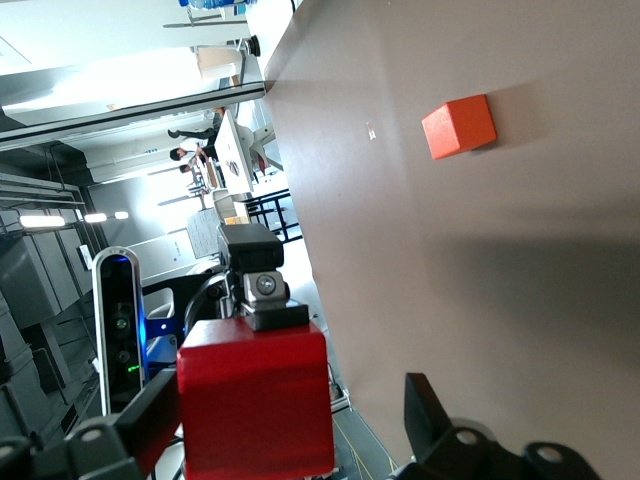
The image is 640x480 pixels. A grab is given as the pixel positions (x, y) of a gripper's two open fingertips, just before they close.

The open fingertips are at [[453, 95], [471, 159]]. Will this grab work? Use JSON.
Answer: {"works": true}

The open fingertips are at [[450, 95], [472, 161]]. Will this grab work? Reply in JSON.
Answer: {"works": true}

